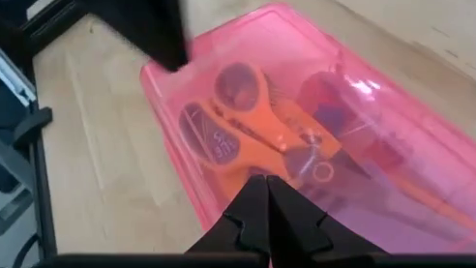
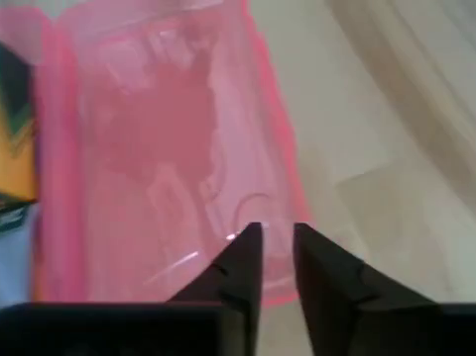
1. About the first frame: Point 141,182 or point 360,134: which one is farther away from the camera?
point 141,182
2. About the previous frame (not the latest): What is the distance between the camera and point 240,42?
approximately 31.1 cm
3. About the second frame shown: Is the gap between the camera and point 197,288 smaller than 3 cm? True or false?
false
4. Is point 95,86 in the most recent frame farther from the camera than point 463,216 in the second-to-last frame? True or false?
true
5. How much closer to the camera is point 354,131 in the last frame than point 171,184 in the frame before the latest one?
4.0 cm
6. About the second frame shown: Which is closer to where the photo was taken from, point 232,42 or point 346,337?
point 346,337
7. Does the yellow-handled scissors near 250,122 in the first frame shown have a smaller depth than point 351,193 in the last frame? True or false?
false
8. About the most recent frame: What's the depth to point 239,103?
approximately 23.1 cm
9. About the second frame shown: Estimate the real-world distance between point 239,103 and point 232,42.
approximately 5.7 cm
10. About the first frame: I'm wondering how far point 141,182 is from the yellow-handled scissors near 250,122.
approximately 11.0 cm
